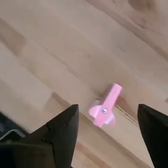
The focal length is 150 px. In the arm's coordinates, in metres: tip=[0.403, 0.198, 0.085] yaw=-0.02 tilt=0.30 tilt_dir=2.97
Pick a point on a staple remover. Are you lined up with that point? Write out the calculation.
Staple remover: pixel (105, 108)
Going straight down, the gripper lands at: (123, 79)
Error right in the picture ≈ -0.014 m
Error up in the picture ≈ -0.026 m
Picture right, in the arm's axes = (cos(yaw), sin(yaw)) = (cos(-0.02), sin(-0.02)) = (1.000, -0.020)
Picture up, in the arm's axes = (-sin(yaw), cos(yaw)) = (0.020, 1.000)
Move = error right × picture right + error up × picture up = -0.014 × (1.000, -0.020) + (-0.026) × (0.020, 1.000) = (-0.015, -0.026) m
Target = tip + move = (0.403, 0.198) + (-0.015, -0.026) = (0.388, 0.172) m
Distance to move = √((-0.015)² + (-0.026)²) = 0.030 m
Lined up (within 0.02 m)? 0.030 ≥ 0.02, so no
